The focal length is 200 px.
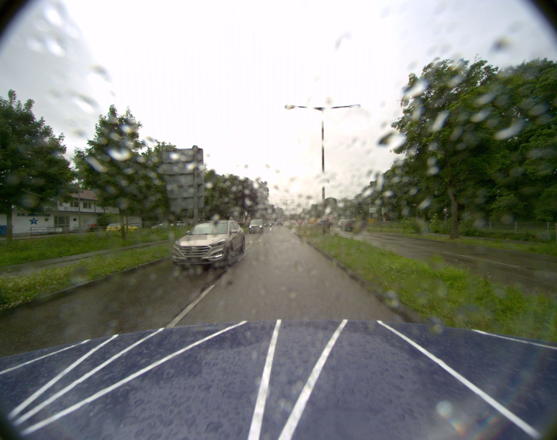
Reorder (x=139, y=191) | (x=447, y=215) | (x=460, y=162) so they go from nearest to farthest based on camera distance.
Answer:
1. (x=139, y=191)
2. (x=460, y=162)
3. (x=447, y=215)

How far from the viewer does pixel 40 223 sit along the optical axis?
24995mm

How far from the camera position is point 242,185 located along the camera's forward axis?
164ft

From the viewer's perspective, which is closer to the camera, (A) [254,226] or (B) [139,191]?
(B) [139,191]

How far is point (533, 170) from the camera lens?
20.7m

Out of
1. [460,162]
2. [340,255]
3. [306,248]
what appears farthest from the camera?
[460,162]

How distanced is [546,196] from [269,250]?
29.8 metres

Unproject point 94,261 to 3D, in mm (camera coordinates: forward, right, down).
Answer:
(6831, -6449, 1377)

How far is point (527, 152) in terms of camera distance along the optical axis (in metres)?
22.6

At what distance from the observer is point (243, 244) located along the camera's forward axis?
384 inches

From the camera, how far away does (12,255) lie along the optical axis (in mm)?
8305

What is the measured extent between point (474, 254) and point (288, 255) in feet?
30.7

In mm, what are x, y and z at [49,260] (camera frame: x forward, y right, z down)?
(8636, -10182, 1682)

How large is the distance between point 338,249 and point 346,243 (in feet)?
6.52

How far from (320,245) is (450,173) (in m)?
11.6

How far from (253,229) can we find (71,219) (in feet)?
90.2

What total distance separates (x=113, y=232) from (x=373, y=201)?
6265 centimetres

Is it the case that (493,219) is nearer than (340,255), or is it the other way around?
(340,255)

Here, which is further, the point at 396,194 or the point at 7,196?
the point at 396,194

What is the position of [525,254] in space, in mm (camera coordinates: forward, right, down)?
(9124, 11450, 1499)

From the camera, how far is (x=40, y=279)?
4.94 m

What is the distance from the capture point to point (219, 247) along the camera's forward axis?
6437mm

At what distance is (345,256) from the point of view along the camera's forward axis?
23.0 ft
